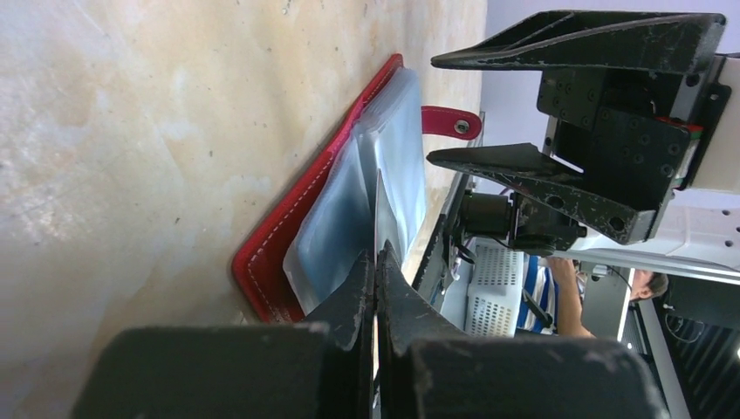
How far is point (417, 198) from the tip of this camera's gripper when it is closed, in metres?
0.080

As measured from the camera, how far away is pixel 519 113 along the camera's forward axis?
745 millimetres

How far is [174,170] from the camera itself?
8.3 centimetres

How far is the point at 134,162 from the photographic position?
74 mm

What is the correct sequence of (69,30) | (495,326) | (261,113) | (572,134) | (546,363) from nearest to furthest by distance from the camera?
(546,363) → (69,30) → (261,113) → (572,134) → (495,326)

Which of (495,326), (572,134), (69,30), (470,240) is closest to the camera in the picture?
(69,30)

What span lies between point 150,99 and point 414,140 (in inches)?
5.77

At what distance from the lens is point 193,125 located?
0.086 m

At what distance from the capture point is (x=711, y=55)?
0.152m

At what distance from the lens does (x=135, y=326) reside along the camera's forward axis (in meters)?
0.078

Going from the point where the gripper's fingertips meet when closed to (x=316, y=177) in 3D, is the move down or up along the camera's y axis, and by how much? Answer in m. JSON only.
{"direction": "up", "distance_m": 0.030}

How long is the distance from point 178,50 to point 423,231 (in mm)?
287

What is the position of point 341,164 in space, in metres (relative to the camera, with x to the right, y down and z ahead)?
(-0.013, -0.017, 0.142)

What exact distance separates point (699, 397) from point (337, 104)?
4862 millimetres

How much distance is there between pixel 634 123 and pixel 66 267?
227mm

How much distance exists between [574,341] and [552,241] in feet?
1.545

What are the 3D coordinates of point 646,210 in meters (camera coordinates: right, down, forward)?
(0.133, 0.001, 0.183)

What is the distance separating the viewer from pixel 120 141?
0.070 meters

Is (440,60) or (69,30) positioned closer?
(69,30)

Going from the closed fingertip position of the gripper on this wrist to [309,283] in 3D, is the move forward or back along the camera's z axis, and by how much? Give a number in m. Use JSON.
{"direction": "back", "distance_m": 0.028}

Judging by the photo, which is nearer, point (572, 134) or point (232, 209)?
point (232, 209)

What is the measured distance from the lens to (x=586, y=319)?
3.876 feet

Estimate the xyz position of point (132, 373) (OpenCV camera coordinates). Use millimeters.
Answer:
(-20, 13, 30)

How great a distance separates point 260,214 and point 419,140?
4.80 inches

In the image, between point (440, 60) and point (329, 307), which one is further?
point (440, 60)

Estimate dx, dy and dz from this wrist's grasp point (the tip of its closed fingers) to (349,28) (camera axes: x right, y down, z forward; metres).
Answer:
(-0.011, -0.094, 0.005)

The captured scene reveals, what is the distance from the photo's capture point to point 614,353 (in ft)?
0.103
